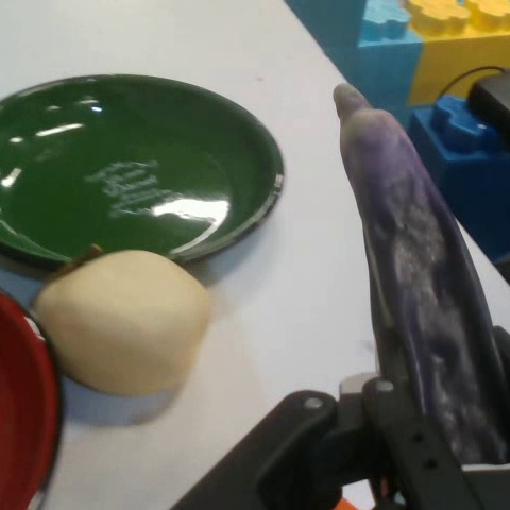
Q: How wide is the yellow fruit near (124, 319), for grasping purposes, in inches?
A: Best guess: 3.5 in.
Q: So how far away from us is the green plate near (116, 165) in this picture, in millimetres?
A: The depth is 488 mm.
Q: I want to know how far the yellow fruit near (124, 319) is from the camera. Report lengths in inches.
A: Approximately 12.4 in.
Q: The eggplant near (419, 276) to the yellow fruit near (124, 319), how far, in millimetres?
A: The distance is about 188 mm.
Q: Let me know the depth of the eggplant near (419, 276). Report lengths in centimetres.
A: Looks like 17.8 cm.
